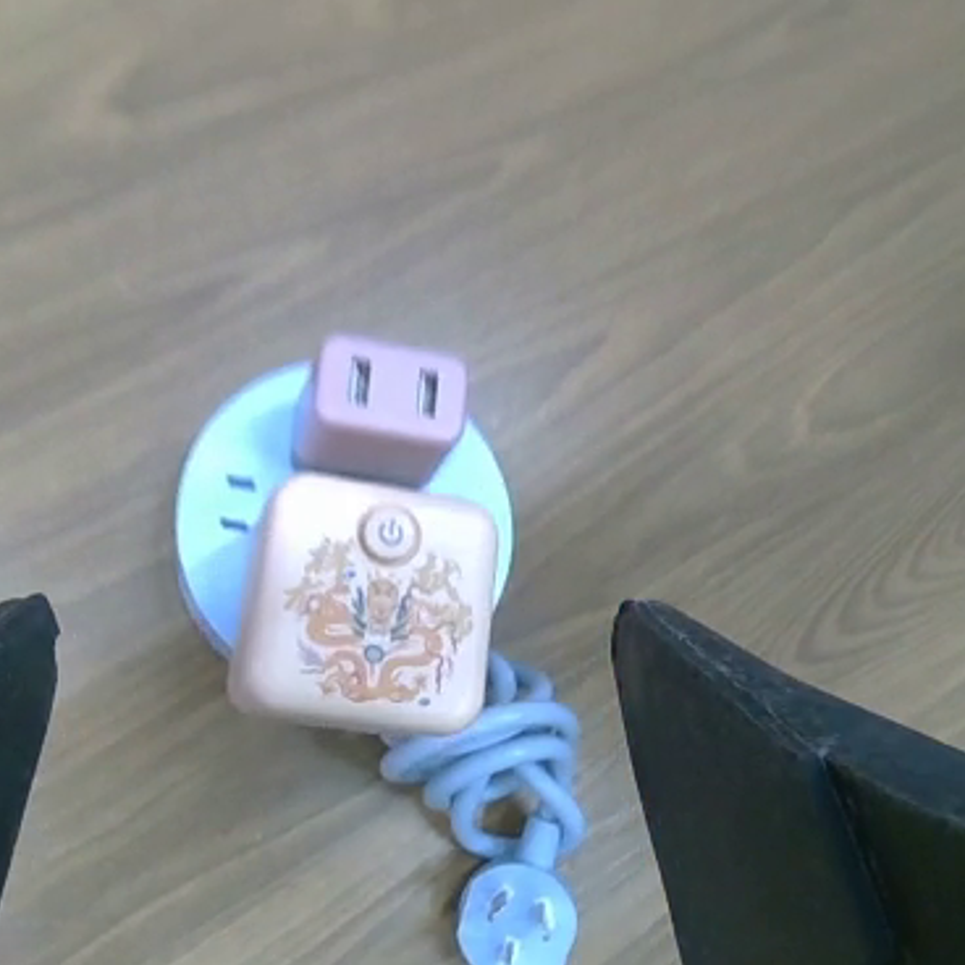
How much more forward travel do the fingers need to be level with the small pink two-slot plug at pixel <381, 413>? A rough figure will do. About 10 cm
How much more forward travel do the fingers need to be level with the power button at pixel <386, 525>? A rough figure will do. About 7 cm
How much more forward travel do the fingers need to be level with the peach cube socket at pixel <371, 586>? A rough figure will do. About 6 cm
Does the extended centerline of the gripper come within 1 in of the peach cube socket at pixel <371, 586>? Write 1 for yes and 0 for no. 0
